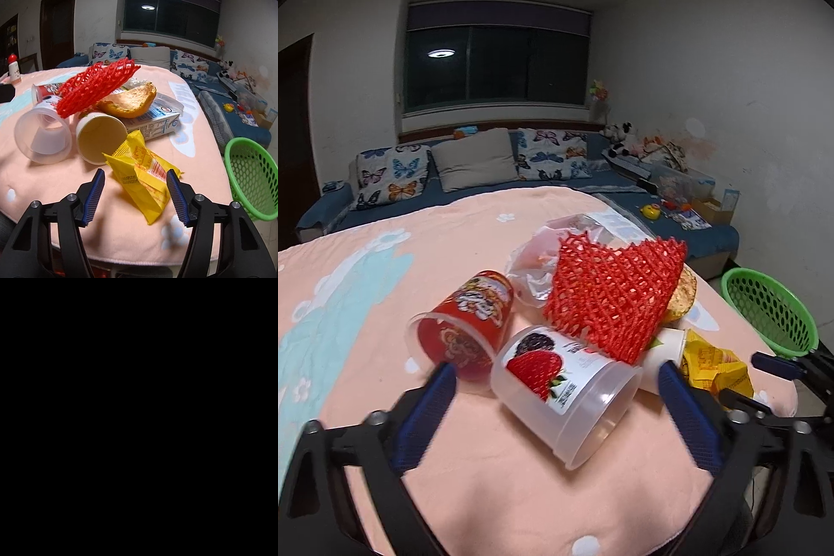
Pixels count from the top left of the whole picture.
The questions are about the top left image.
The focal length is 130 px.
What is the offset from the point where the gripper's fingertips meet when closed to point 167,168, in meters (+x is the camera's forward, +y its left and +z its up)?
(0.023, -0.036, 0.001)

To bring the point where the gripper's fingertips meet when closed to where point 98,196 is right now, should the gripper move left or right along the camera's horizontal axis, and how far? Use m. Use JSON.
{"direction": "left", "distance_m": 0.030}

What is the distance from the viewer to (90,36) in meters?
1.619

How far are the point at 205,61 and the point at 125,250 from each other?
2349 mm

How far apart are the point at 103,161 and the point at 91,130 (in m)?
0.050

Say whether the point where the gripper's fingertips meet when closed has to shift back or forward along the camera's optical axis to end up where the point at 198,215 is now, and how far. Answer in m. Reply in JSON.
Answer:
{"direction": "back", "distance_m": 0.069}

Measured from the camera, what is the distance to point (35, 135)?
17.7 centimetres

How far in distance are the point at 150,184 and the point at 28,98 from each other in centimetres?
49.6

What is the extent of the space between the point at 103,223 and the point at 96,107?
0.468 ft

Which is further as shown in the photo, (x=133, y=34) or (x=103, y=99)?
(x=133, y=34)

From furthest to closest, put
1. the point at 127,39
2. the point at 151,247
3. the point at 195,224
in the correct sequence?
the point at 127,39 > the point at 151,247 > the point at 195,224

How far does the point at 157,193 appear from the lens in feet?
0.402

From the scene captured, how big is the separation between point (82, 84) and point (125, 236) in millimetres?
179

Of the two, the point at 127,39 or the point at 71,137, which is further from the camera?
the point at 127,39

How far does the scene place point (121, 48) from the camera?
1.618 metres

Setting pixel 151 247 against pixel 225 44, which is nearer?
pixel 151 247

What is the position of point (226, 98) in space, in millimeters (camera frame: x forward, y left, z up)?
(1332, -1102, 504)

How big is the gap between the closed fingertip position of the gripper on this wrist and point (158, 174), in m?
0.027

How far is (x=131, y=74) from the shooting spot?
15.1cm

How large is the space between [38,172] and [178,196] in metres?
0.189

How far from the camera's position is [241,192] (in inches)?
7.16

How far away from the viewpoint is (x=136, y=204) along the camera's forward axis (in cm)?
13.1

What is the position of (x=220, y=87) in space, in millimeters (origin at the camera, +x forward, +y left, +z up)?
(1639, -1249, 778)

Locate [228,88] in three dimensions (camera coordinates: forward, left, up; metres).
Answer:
(1.511, -1.330, 0.741)

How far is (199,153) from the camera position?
0.706 feet

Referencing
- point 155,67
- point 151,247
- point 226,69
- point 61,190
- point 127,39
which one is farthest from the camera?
point 127,39

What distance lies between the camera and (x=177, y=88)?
433 millimetres
